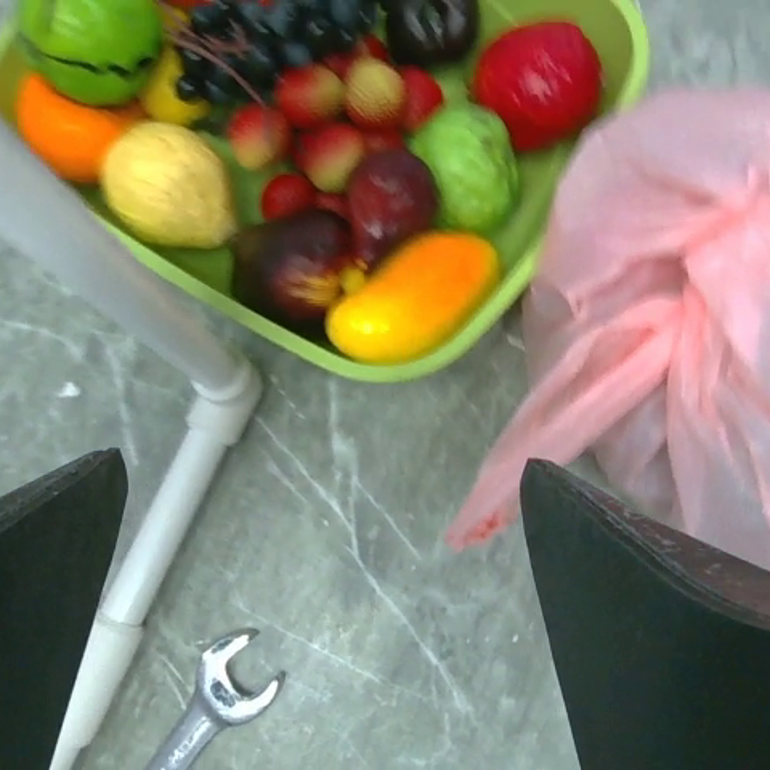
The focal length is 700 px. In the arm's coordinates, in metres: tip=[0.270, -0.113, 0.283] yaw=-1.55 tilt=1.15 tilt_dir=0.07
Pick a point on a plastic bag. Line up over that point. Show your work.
Plastic bag: at (759, 332)
Spot straight below the gripper: (395, 537)
Error right in the image ≈ 0.152 m
Error up in the image ≈ 0.071 m
Image right, in the arm's axes = (cos(yaw), sin(yaw)) = (cos(-1.55), sin(-1.55)) = (0.021, -1.000)
Image up, in the arm's axes = (-sin(yaw), cos(yaw)) = (1.000, 0.021)
Move = error right · image right + error up · image up = 0.152 · (0.021, -1.000) + 0.071 · (1.000, 0.021) = (0.074, -0.151) m
New position = tip + move = (0.270, -0.113) + (0.074, -0.151) = (0.344, -0.264) m
Distance to move = √(0.074² + (-0.151)²) = 0.168 m
Lined up before the move (within 0.02 m)? 0.168 ≥ 0.02, so no
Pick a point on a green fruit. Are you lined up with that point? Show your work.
Green fruit: at (89, 39)
Spot straight below the gripper: (395, 537)
Error right in the image ≈ -0.158 m
Error up in the image ≈ 0.259 m
Image right, in the arm's axes = (cos(yaw), sin(yaw)) = (cos(-1.55), sin(-1.55)) = (0.021, -1.000)
Image up, in the arm's axes = (-sin(yaw), cos(yaw)) = (1.000, 0.021)
Move = error right · image right + error up · image up = -0.158 · (0.021, -1.000) + 0.259 · (1.000, 0.021) = (0.256, 0.163) m
New position = tip + move = (0.270, -0.113) + (0.256, 0.163) = (0.526, 0.050) m
Distance to move = √(0.256² + 0.163²) = 0.303 m
Lined up (within 0.02 m)? 0.303 ≥ 0.02, so no
